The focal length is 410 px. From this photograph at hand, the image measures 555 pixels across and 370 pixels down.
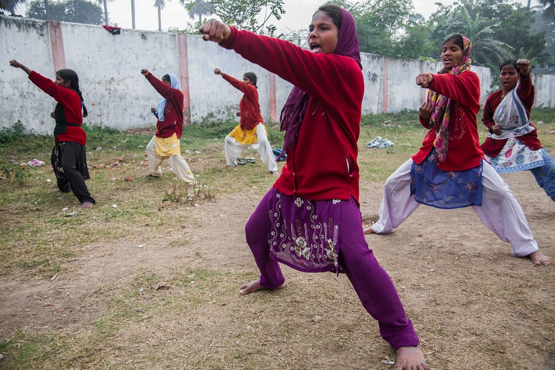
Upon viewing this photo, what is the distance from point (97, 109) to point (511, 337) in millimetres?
11223

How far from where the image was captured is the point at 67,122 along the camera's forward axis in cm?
534

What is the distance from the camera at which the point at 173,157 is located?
6316mm

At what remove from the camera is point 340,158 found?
2.13 m

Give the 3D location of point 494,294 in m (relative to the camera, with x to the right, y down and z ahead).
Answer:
(1.50, 0.76, 2.86)

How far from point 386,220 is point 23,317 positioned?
9.95ft

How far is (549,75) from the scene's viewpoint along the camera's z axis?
1083 inches

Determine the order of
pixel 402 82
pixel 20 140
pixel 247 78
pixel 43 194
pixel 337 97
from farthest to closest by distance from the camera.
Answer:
pixel 402 82
pixel 20 140
pixel 247 78
pixel 43 194
pixel 337 97

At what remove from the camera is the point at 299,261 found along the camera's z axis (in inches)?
92.0

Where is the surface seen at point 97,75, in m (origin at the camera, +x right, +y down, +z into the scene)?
(-4.83, -2.96, 11.10)

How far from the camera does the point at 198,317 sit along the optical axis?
2.62 meters

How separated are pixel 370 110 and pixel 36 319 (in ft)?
54.7

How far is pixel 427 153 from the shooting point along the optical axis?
138 inches

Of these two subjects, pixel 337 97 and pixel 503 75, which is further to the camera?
pixel 503 75

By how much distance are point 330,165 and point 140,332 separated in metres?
1.50

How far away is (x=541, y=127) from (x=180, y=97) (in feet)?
46.1

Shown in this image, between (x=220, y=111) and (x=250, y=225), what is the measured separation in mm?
11537

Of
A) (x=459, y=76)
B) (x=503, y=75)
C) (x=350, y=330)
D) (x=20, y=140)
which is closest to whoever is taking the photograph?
(x=350, y=330)

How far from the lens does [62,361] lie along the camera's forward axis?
7.22 ft

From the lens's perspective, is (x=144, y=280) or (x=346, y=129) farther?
(x=144, y=280)

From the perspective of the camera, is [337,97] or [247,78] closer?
[337,97]

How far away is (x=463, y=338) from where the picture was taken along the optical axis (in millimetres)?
2367

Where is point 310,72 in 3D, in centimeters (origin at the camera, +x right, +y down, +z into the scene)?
(15, -51, 188)
